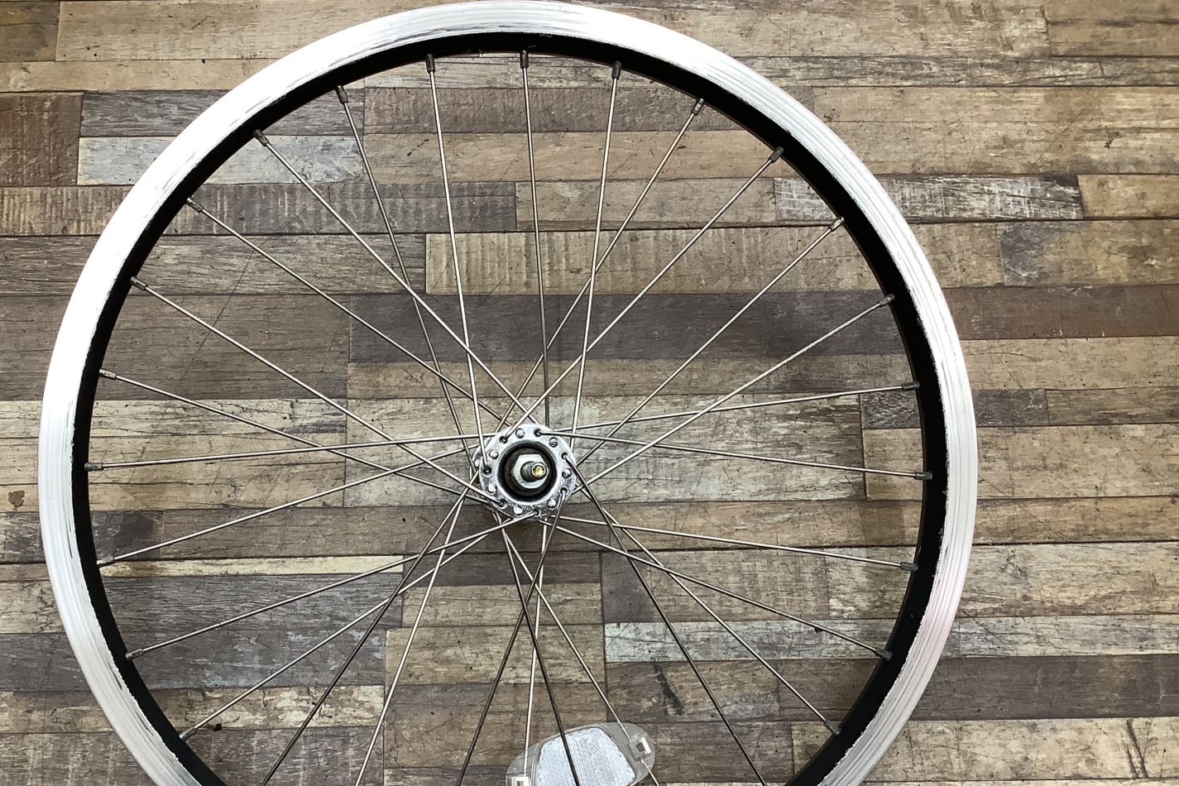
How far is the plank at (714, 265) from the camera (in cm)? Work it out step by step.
Edge pixels: (425, 265), (995, 258)
Actual size ~ 30.9 cm
Apparent size = sqrt((995 - 425)**2 + (265 - 258)**2) = 570 px
Focal length ~ 1220 px
Depth = focal length * actual size / apparent size = 1220 * 30.9 / 570 = 66.1 cm
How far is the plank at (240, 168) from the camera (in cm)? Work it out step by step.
Edge pixels: (79, 161), (359, 159)
Actual size ~ 15.9 cm
Apparent size = sqrt((359 - 79)**2 + (161 - 159)**2) = 280 px
Depth = focal length * actual size / apparent size = 1220 * 15.9 / 280 = 69.3 cm
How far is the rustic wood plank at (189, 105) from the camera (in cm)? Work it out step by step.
Edge pixels: (82, 114), (341, 114)
Actual size ~ 14.4 cm
Apparent size = 341 - 82 = 259 px
Depth = focal length * actual size / apparent size = 1220 * 14.4 / 259 = 67.8 cm
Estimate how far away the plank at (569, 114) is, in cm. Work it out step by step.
Edge pixels: (365, 109), (715, 111)
Actual size ~ 19.5 cm
Apparent size = sqrt((715 - 365)**2 + (111 - 109)**2) = 350 px
Depth = focal length * actual size / apparent size = 1220 * 19.5 / 350 = 68.0 cm
